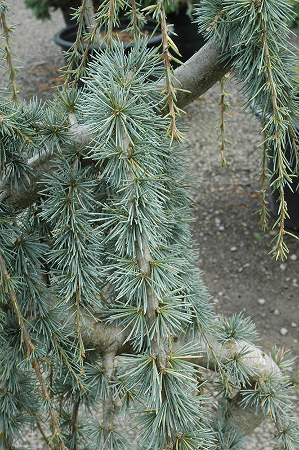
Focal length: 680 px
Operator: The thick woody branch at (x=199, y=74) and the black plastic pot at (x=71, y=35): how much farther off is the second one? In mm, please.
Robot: 2221 mm
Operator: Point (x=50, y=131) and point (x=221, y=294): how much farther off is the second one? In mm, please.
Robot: 1177 mm
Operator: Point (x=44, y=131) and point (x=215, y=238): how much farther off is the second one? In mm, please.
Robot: 1395 mm
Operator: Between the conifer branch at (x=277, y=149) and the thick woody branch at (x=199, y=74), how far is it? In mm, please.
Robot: 200 mm
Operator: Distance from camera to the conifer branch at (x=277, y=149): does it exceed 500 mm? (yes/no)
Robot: yes
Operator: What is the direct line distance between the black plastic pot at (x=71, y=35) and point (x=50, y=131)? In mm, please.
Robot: 2398 mm
